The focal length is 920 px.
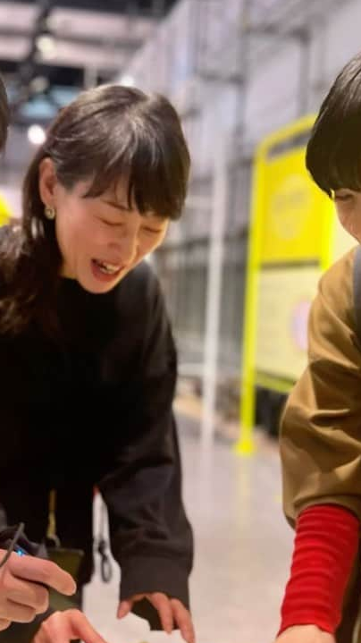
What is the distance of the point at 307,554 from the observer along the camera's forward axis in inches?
41.0

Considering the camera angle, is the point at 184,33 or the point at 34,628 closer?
the point at 34,628

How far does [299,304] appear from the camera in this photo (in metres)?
4.73

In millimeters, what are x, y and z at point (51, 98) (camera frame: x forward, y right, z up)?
(11702, -1634, 2810)

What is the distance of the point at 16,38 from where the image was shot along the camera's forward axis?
11.5 m

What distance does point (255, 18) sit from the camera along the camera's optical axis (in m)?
7.62

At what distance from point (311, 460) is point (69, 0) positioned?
30.0 feet

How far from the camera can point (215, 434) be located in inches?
240

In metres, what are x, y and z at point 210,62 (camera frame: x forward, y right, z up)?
(8.61, 0.27, 2.39)

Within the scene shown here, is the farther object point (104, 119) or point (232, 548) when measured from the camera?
point (232, 548)

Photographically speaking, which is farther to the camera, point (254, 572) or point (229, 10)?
point (229, 10)

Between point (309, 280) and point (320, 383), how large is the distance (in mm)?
3497

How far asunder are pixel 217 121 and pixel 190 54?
1.31 m

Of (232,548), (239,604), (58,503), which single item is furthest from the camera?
(232,548)

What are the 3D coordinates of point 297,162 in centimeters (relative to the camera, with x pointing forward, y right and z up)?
(472, 59, 80)

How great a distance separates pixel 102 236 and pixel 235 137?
6.97 meters

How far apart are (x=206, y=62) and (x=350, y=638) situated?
8048 mm

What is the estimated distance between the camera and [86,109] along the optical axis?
120cm

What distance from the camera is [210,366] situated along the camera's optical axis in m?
5.74

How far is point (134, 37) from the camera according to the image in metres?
11.2

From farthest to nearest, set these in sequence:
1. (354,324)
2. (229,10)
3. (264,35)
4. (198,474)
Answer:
(229,10), (264,35), (198,474), (354,324)

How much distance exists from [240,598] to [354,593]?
1779 mm

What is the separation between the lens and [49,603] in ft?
3.29
